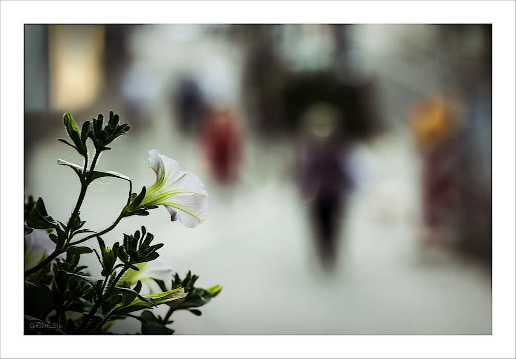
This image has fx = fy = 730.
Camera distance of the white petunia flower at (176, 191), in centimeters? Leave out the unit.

51.3

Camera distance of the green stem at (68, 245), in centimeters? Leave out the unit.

49.4

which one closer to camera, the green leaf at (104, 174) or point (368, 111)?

green leaf at (104, 174)

